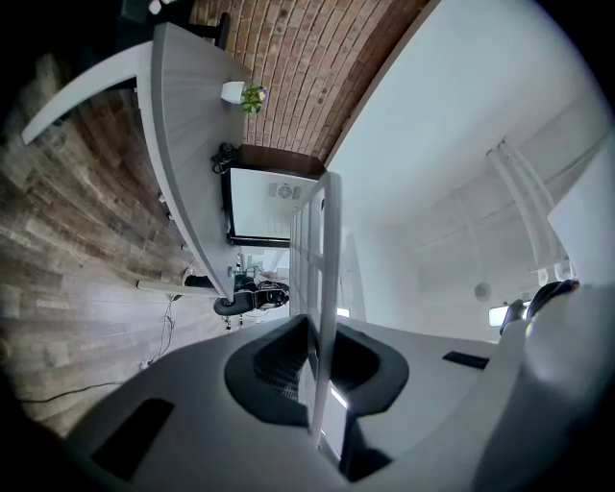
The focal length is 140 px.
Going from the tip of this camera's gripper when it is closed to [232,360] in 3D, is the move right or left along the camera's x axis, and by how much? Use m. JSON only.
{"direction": "left", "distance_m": 0.043}

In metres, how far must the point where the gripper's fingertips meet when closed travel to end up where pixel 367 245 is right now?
1.879

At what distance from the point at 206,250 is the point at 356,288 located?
1719mm

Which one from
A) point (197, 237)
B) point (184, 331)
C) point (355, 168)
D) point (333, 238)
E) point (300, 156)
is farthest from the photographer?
point (184, 331)

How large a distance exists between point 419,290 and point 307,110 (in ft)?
8.260

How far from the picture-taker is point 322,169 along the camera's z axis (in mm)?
651

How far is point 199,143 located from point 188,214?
191 millimetres

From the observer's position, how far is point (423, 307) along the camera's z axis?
1719mm

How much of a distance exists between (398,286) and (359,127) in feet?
6.226

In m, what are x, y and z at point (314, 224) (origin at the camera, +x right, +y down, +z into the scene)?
(0.005, -0.015, 0.101)

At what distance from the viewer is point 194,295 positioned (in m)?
0.814

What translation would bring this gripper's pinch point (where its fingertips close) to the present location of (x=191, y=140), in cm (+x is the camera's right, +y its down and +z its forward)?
(-28.0, -29.9, 13.1)

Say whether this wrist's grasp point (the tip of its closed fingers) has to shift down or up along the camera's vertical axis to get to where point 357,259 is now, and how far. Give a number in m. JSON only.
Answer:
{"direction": "down", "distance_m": 0.127}

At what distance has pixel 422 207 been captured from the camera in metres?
1.569

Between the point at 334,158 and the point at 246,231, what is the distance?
80.5 centimetres

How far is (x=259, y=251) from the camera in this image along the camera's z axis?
0.832 m

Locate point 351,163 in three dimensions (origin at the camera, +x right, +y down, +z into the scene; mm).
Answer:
(336, -634, 1012)

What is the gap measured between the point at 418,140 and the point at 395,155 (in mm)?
208

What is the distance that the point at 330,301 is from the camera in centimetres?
7.5

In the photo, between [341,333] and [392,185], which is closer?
[341,333]

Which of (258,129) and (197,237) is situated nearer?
(197,237)

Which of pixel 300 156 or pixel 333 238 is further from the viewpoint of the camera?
pixel 300 156

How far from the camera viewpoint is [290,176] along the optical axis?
21.48 inches

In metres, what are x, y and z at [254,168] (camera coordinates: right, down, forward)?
(-0.203, -0.292, 0.494)

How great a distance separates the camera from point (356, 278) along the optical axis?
1754mm

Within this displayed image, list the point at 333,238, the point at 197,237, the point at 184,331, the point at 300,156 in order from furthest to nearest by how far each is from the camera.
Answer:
1. the point at 184,331
2. the point at 300,156
3. the point at 197,237
4. the point at 333,238

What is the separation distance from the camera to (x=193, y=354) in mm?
51
